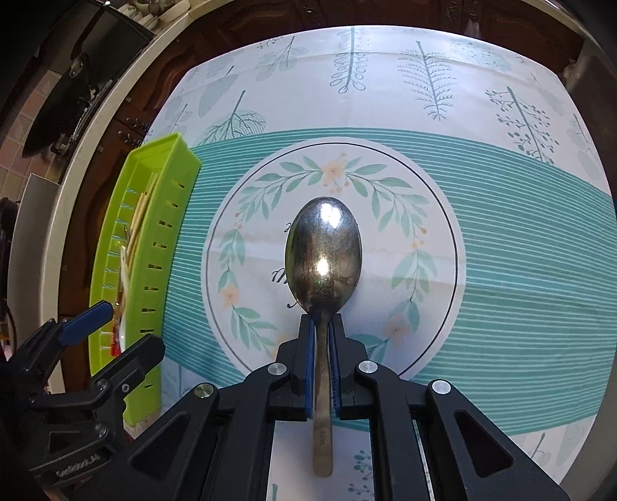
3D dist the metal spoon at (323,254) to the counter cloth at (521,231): 15cm
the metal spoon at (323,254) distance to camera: 12cm
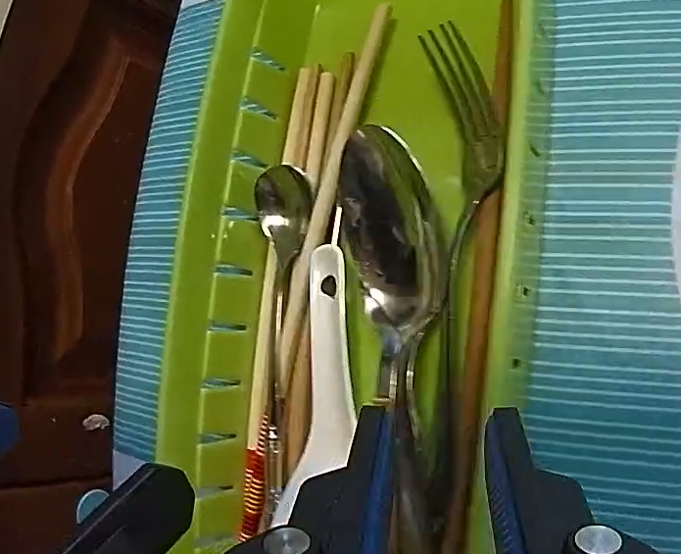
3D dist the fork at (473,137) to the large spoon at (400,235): 4cm
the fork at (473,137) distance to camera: 19cm
